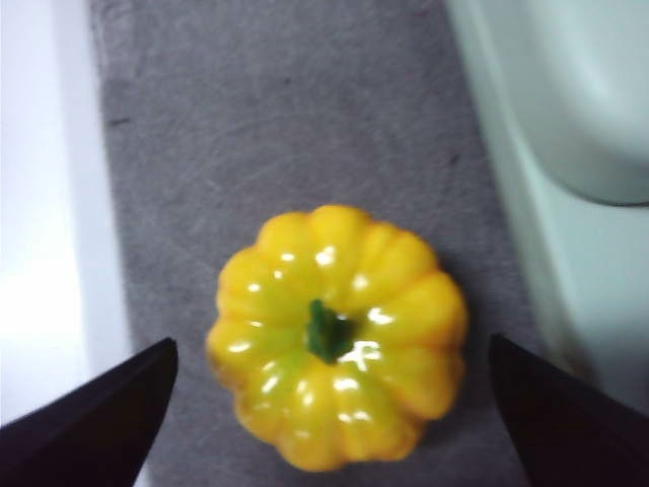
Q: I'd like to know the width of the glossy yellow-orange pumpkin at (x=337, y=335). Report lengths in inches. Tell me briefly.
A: For the glossy yellow-orange pumpkin at (x=337, y=335), the width is 3in.
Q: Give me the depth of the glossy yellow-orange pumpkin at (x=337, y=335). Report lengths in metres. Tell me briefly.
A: The glossy yellow-orange pumpkin at (x=337, y=335) lies at roughly 0.12m from the camera.
